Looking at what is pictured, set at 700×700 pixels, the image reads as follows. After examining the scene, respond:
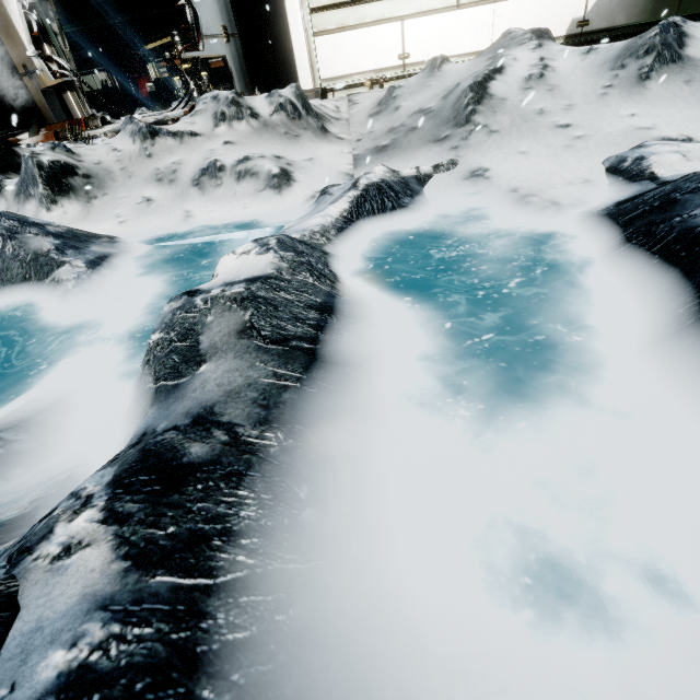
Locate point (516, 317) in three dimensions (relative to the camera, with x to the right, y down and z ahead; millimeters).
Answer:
(1006, -195, 2111)

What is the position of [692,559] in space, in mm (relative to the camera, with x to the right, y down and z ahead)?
(995, 608, 1016)

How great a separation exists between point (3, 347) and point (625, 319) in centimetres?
419

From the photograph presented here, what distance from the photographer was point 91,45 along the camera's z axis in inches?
536

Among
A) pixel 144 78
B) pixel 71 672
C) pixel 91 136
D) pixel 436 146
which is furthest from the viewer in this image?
pixel 144 78

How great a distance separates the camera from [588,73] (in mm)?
4480

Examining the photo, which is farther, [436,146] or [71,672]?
[436,146]

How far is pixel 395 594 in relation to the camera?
100 centimetres

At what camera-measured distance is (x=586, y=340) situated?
1.79m

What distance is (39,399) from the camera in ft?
5.89

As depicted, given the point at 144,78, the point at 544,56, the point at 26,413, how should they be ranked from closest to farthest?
the point at 26,413 < the point at 544,56 < the point at 144,78

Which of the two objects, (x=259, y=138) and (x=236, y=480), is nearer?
(x=236, y=480)

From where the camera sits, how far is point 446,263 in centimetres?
273

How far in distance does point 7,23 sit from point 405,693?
38.1 feet

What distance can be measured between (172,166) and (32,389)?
3.73 m

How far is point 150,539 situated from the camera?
90cm

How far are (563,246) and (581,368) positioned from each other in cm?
122

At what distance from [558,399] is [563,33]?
9356 millimetres

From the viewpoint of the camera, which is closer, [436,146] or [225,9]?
[436,146]

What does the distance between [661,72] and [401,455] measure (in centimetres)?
577

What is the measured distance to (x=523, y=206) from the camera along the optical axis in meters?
2.92

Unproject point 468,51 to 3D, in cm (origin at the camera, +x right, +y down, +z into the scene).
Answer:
(248, -623, 732)

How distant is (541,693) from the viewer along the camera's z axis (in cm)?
85
